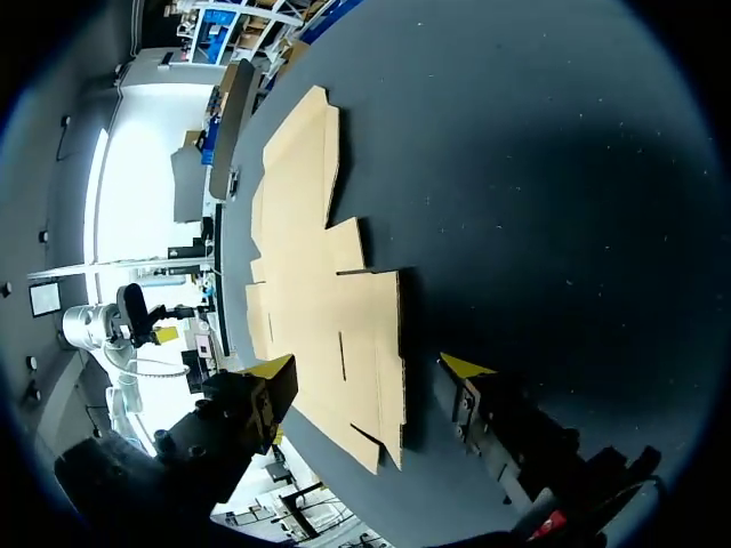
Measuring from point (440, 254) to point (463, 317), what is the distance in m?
0.035

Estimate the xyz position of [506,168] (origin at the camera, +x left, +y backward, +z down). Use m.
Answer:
(-0.064, -0.090, -0.049)

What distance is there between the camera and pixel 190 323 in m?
2.588

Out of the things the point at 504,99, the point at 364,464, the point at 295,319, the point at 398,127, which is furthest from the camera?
the point at 295,319

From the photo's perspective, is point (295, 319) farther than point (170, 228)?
No

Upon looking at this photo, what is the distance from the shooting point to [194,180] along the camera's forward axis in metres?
2.238

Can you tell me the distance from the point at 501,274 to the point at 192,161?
336.3 centimetres

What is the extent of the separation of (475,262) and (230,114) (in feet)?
6.894

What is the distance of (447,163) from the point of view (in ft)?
0.374

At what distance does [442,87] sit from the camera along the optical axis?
4.22 inches

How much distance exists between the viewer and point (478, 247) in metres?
0.106

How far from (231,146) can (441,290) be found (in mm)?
2008

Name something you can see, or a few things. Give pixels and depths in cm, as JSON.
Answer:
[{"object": "box", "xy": [330, 332], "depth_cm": 20.4}]

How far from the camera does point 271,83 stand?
77.07 inches

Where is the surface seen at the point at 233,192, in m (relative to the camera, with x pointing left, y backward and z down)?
(0.368, -0.558, -0.225)

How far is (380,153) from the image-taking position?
0.492 feet

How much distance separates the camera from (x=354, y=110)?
0.168m

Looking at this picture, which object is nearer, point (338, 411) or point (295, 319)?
point (338, 411)
